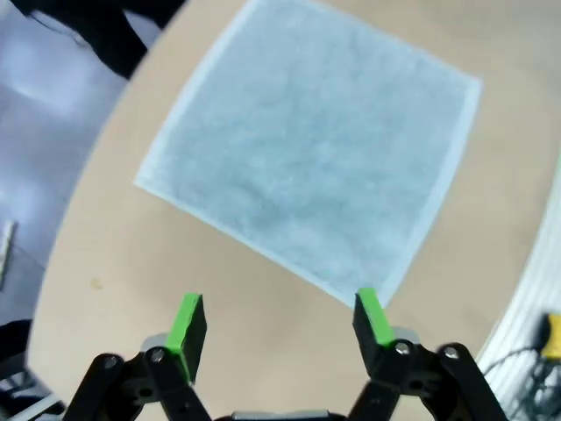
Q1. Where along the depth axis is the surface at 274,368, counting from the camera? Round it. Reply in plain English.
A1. Around 36 centimeters.

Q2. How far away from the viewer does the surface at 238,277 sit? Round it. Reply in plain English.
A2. Around 37 centimeters.

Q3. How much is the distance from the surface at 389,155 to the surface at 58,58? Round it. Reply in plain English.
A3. Around 210 centimeters, point to point.

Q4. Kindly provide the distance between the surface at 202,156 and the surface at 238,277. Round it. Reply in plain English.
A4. Somewhere around 15 centimeters.

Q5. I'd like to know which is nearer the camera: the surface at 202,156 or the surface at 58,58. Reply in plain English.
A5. The surface at 202,156 is closest.

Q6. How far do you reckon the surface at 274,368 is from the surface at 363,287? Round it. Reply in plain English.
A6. About 15 centimeters.

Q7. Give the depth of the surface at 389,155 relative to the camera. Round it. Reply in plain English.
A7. Estimated at 36 centimeters.

